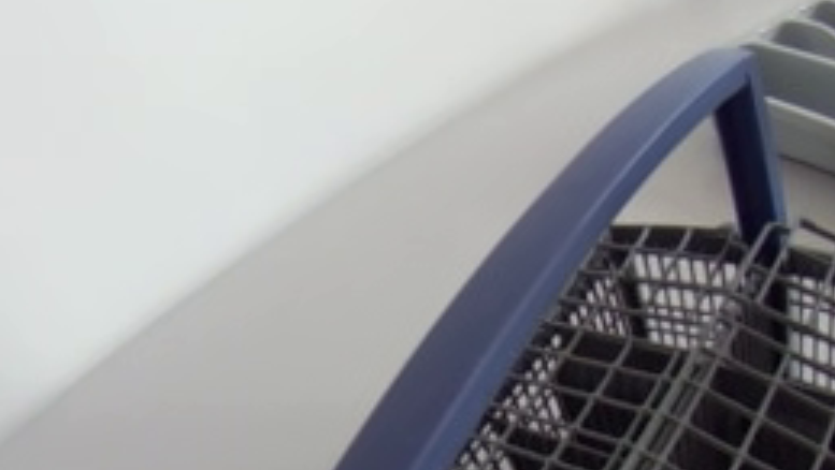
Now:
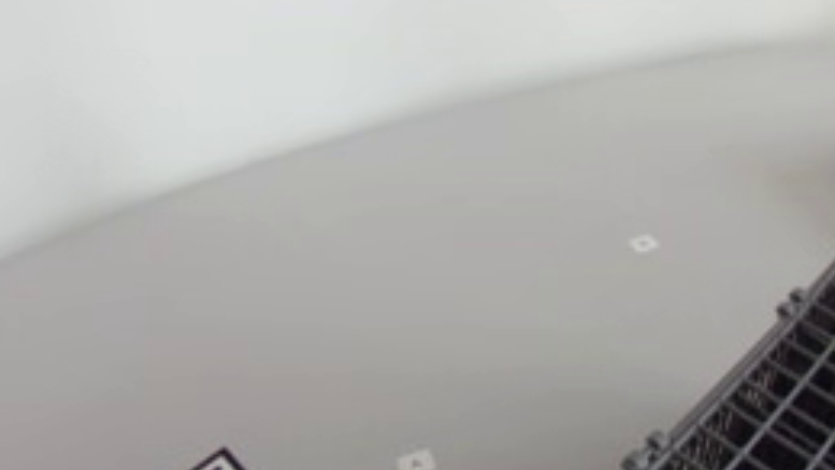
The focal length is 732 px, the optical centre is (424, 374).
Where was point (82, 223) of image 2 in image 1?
[5, 436]
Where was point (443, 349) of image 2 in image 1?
[311, 455]
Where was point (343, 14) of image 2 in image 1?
[162, 173]
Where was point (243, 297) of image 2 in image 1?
[141, 463]
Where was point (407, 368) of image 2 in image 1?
out of view
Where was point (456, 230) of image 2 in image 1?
[309, 338]
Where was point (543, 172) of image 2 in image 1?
[380, 253]
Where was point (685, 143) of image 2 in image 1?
[508, 174]
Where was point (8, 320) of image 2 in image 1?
out of view
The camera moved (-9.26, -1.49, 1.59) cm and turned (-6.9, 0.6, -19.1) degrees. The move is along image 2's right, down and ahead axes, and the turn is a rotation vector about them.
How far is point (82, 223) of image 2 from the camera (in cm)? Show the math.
In image 1: (5, 436)
Lens distortion: too large to triangulate
Estimated depth ~ 62.8 cm
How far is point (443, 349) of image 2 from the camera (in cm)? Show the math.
In image 1: (311, 455)
Lens distortion: small
Without the rotation = (311, 455) rotated by (6.9, -0.6, 19.1) degrees = (298, 326)
Shift in x = 298 - 443 = -145 px
Pixels from centre = 298 - 424 = -126 px
Depth = (focal length * move right - pixels from centre * move ahead) / shift = (732 * (-9.26) - (-126) * 1.59) / (-145) = (-6778.32 - (-200.34)) / (-145) = -6577.98 / (-145) = 45.4 cm
